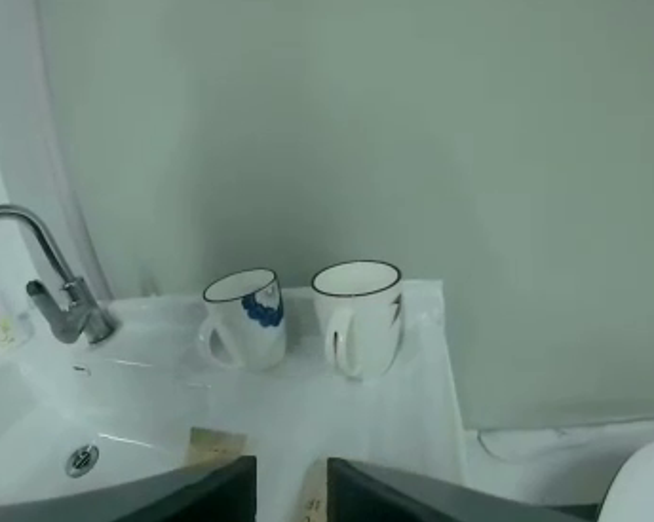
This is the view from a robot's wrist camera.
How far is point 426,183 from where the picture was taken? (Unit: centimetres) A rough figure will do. 39 cm
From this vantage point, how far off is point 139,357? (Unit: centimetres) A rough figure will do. 32 cm
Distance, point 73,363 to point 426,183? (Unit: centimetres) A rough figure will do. 61 cm
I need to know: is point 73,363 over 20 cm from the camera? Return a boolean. true
